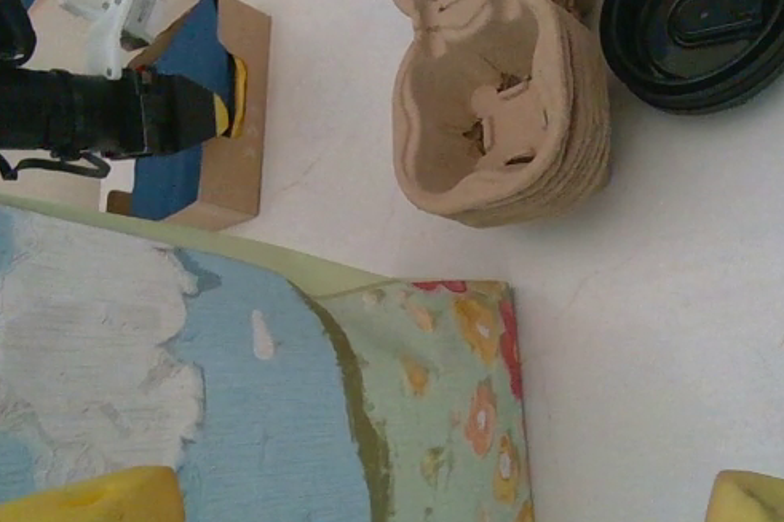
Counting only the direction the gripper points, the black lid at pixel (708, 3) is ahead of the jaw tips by 0.249 meters.
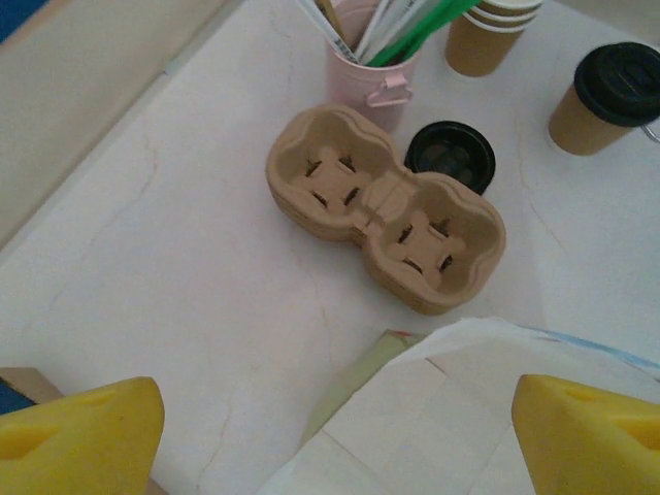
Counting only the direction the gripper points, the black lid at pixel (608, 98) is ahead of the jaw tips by 0.321 meters.
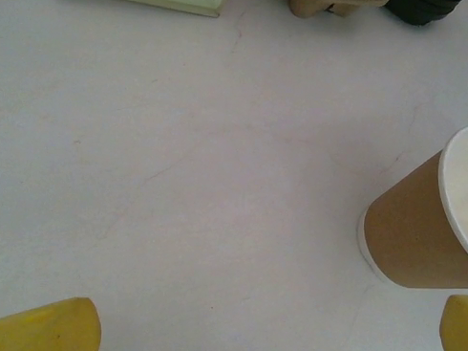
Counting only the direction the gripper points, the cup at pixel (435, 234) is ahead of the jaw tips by 0.085 meters.
